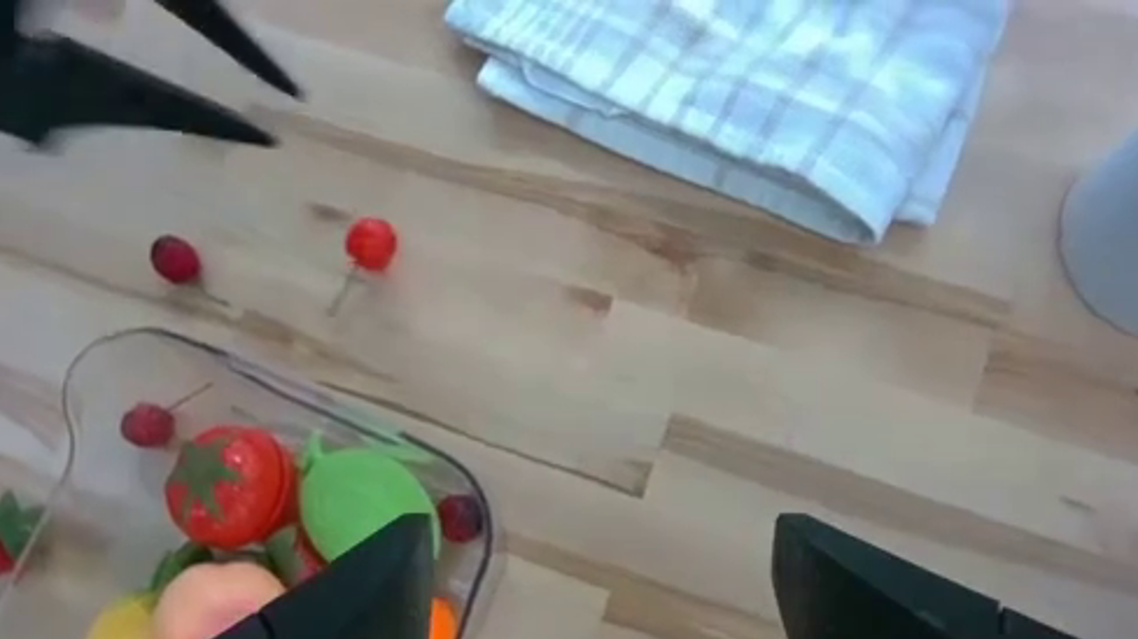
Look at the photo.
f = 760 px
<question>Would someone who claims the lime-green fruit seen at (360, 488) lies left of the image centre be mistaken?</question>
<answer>No.</answer>
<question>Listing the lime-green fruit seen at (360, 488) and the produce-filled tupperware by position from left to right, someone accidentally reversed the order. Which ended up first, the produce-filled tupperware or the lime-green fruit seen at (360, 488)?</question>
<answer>The lime-green fruit.</answer>
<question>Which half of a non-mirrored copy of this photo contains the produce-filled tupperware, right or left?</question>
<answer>Left.</answer>
